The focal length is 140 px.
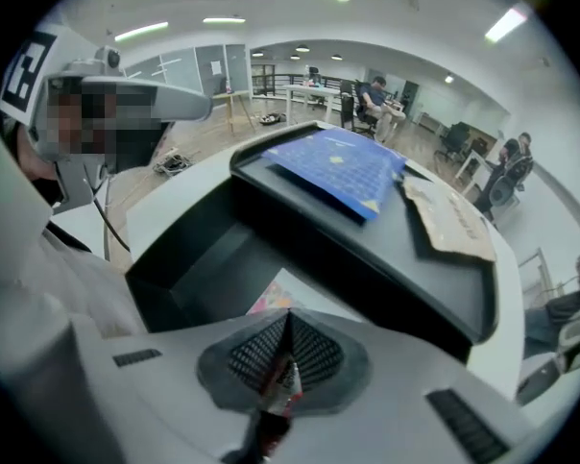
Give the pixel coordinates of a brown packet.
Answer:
(453, 218)

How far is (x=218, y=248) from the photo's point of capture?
0.140m

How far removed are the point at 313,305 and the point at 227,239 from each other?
106mm

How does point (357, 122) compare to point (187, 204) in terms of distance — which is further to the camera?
point (357, 122)

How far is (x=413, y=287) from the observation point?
0.206ft

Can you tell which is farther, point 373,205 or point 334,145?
point 334,145

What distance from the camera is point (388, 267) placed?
0.229ft

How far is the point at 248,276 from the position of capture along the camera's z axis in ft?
0.406

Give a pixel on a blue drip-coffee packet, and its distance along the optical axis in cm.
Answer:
[338,170], 10.0 cm

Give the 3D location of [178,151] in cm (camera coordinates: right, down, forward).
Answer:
(-194.3, -141.7, 198.2)

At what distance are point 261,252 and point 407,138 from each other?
14.495 feet

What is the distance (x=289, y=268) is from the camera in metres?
0.126

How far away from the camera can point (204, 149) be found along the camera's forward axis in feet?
6.306

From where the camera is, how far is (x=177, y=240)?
0.111 m

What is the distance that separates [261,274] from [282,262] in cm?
2.2

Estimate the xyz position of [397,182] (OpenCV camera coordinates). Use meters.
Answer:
(0.101, -0.048, 0.115)

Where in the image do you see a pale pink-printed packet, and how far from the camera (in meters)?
[278,292], 0.115 meters

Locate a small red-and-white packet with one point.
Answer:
(283,386)

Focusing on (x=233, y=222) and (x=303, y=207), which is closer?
(x=303, y=207)

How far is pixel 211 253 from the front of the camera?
13.8cm

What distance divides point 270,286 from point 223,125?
3.626 m
